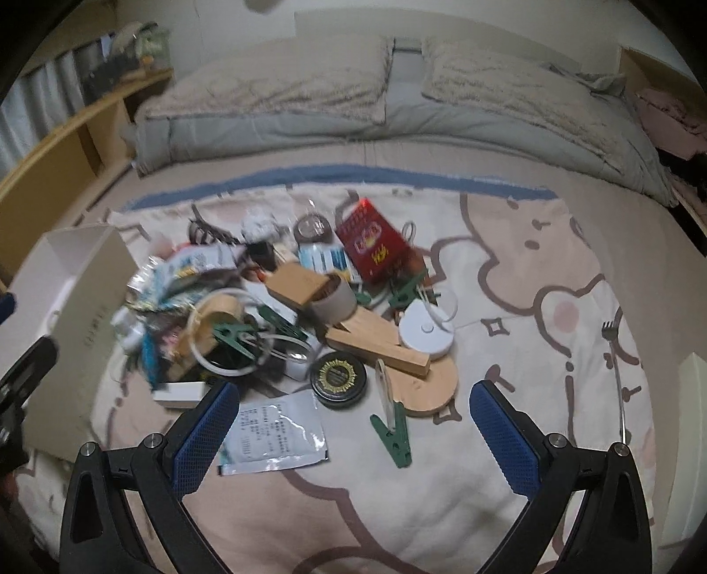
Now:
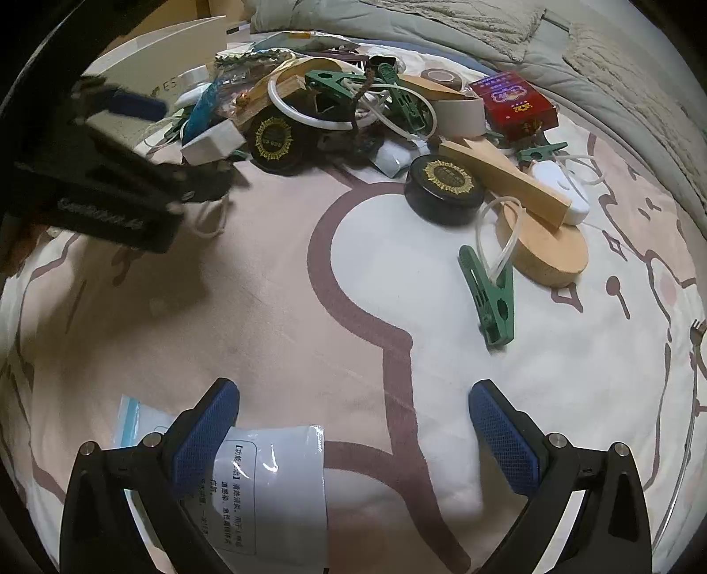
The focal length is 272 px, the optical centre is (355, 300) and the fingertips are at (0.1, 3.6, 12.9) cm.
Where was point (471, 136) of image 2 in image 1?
[346, 316]
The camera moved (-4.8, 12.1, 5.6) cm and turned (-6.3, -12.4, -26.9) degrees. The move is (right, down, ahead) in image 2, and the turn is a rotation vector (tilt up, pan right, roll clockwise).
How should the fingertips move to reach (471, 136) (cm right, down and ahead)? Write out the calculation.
In image 1: (346, 316)
Lens distortion: too large to triangulate
Depth ≈ 16.3 cm
Right of the camera ≈ 8.7 cm
Down from the camera ≈ -12.4 cm
From the fingertips = (right, down, depth) − fingertips = (8.7, -12.4, 16.3) − (0.1, 3.6, 12.9) = (8.6, -16.0, 3.4) cm
Would the fingertips close on that exact spot? no
